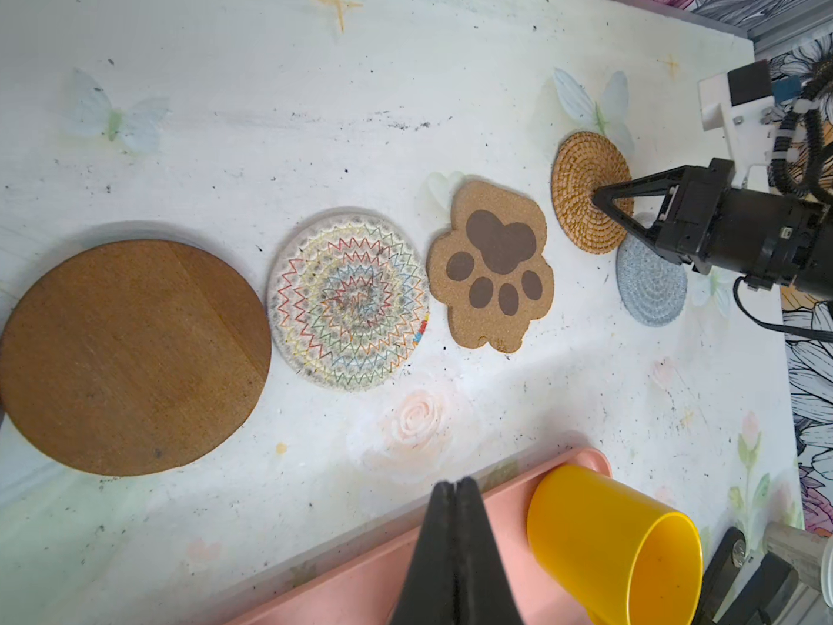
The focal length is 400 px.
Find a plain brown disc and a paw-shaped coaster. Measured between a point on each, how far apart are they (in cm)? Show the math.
Plain brown disc: pixel (136, 355), depth ≈ 19.6 cm
Paw-shaped coaster: pixel (488, 269), depth ≈ 30.6 cm
Difference in the image plane ≈ 18.8 cm
Depth difference = 30.6 − 19.6 = 11.0 cm
Distance = √(difference in the image plane² + depth difference²) = √(18.8² + 11.0²) = 21.8 cm
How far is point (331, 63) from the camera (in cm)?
25.9
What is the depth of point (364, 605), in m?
0.25
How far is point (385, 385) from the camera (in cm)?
26.9
